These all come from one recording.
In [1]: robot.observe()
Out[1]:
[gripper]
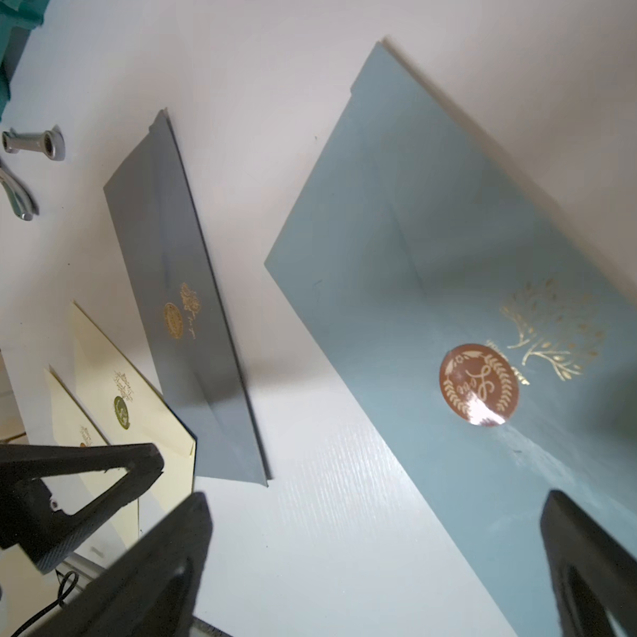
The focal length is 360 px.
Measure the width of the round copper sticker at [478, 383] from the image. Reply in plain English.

It measures about 3 cm.

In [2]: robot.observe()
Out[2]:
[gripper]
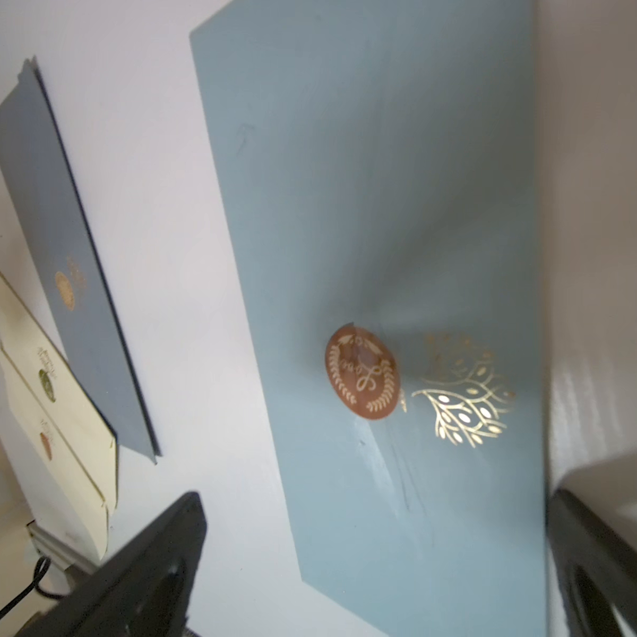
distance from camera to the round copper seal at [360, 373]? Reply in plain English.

It's 12 cm away.

